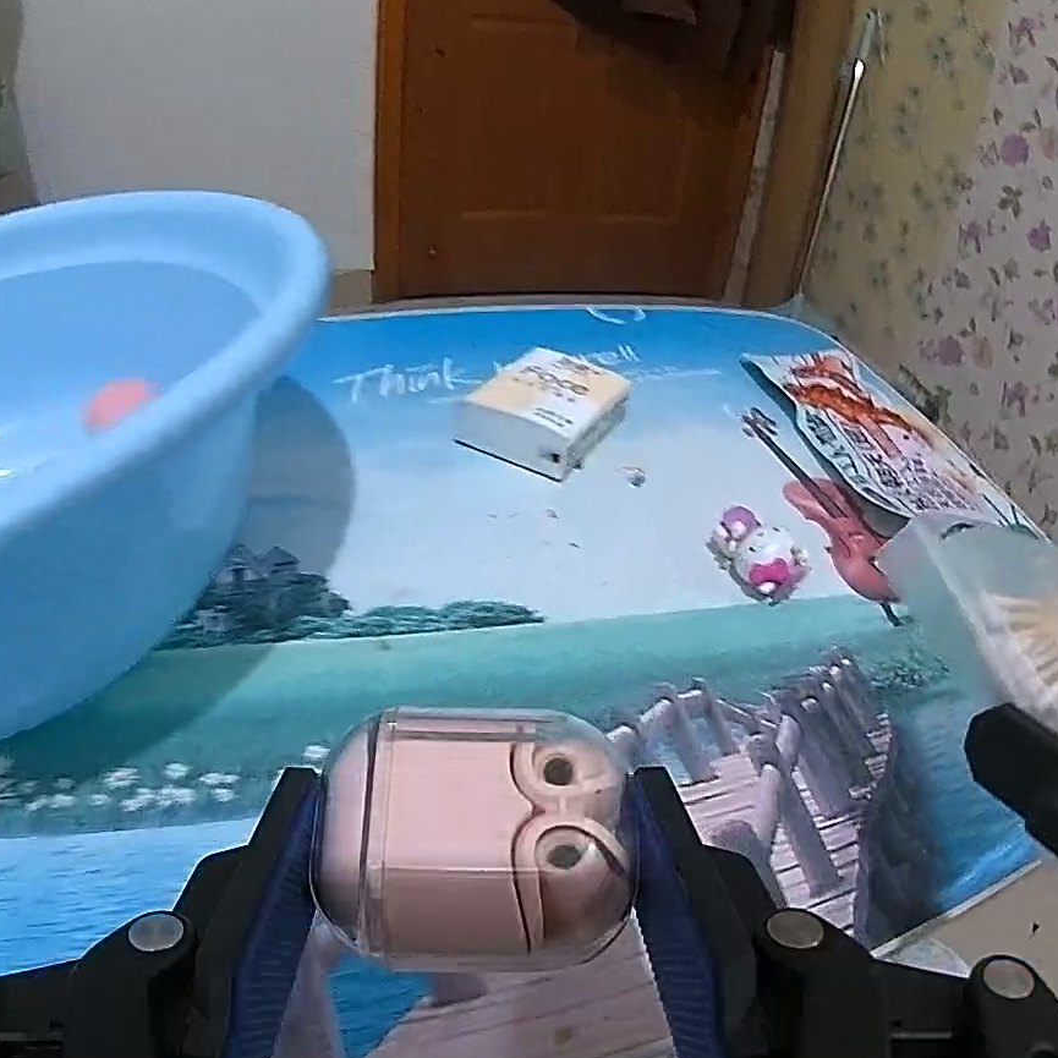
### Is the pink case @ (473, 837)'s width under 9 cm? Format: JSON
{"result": true}

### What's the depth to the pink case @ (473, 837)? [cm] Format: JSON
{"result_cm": 9.7}

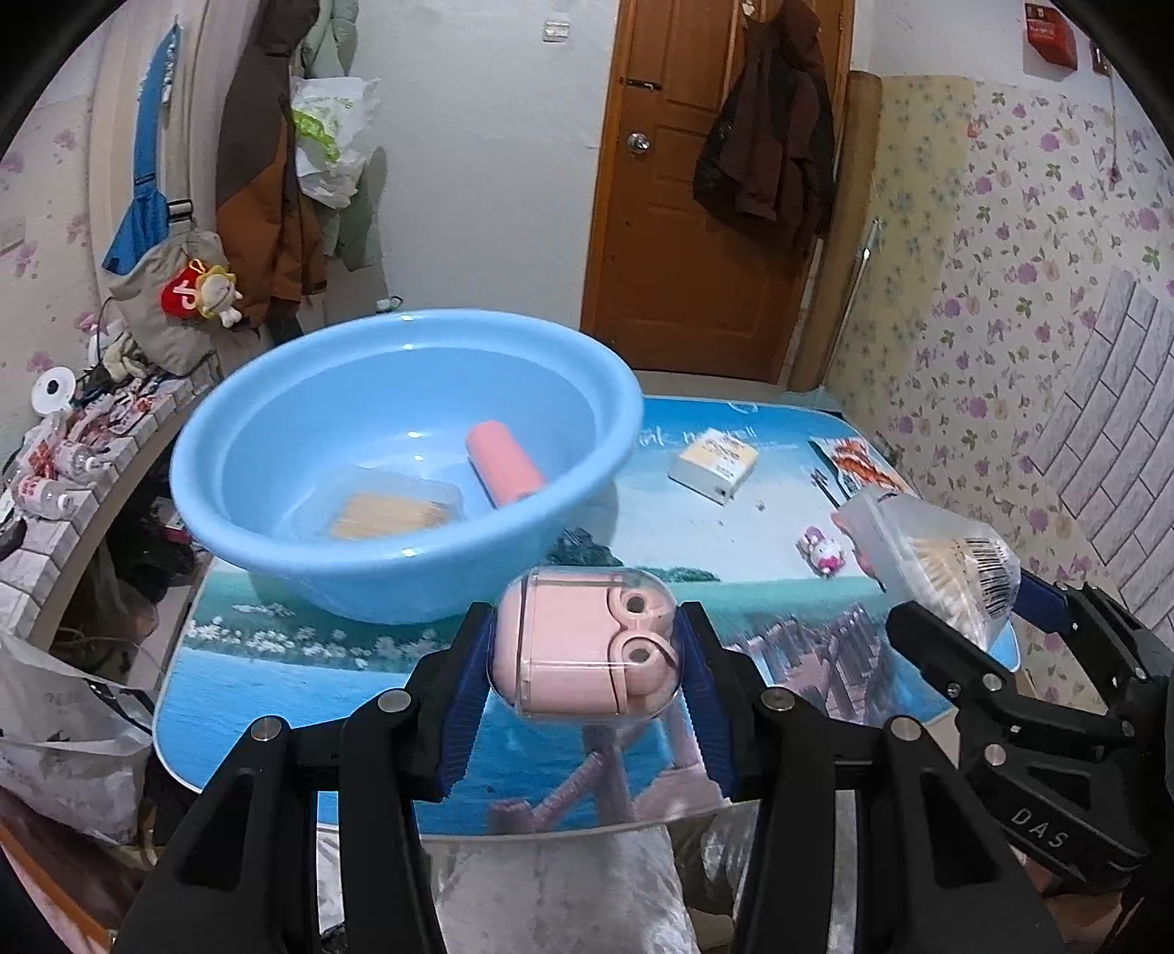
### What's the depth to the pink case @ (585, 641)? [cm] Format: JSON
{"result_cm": 9.8}

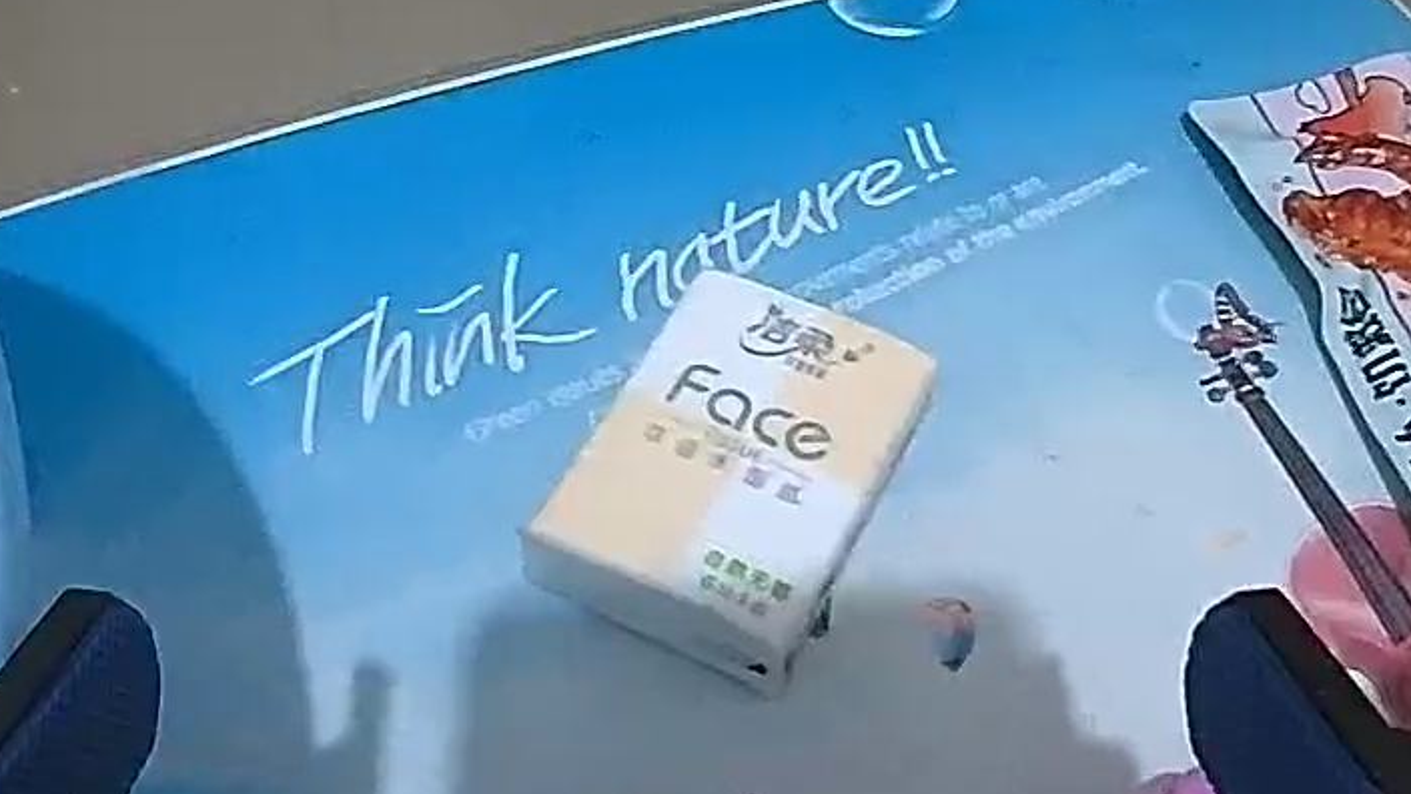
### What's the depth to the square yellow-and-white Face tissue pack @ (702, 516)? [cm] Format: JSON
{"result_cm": 18.9}

